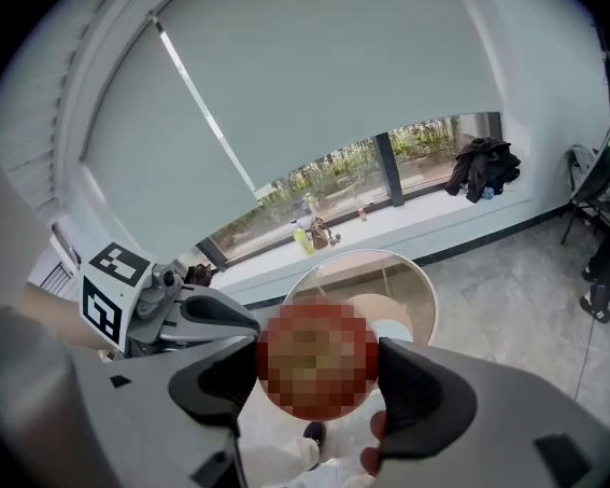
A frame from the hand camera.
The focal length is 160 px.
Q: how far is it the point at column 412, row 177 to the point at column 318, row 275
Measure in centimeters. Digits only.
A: 103.8
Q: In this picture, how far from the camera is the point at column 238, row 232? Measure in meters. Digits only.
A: 1.518
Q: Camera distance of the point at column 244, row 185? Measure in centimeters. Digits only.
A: 110.3
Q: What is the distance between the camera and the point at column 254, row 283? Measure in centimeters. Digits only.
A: 134.2
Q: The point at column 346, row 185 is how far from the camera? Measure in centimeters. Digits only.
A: 117.0
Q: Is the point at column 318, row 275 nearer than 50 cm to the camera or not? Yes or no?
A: No.
